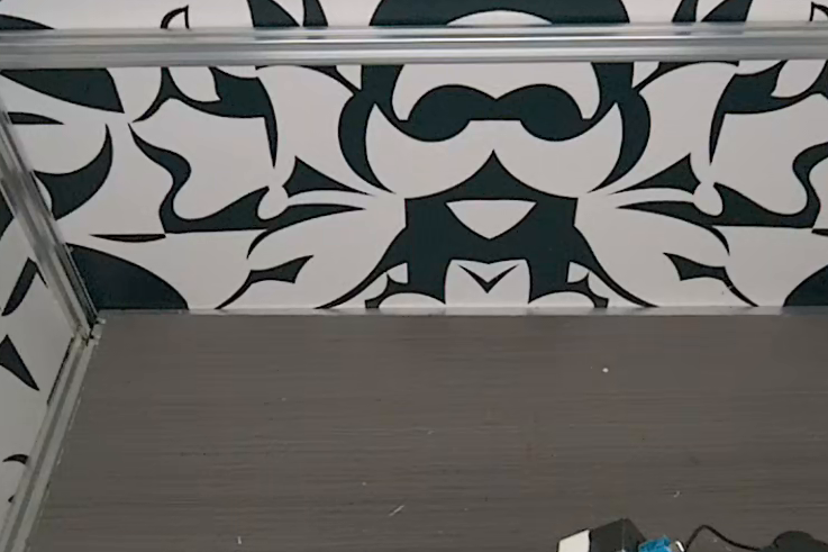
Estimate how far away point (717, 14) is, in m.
0.953
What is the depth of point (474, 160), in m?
1.091
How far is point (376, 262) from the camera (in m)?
1.209
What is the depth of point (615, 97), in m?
1.026
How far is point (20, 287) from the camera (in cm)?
112.3
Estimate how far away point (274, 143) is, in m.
1.070
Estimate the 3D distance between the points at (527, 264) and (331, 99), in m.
0.363
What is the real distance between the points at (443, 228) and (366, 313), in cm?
18.5
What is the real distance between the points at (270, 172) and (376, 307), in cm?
26.2
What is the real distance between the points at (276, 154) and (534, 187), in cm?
33.5
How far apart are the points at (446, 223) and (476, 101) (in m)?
0.190
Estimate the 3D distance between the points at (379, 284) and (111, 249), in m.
0.377
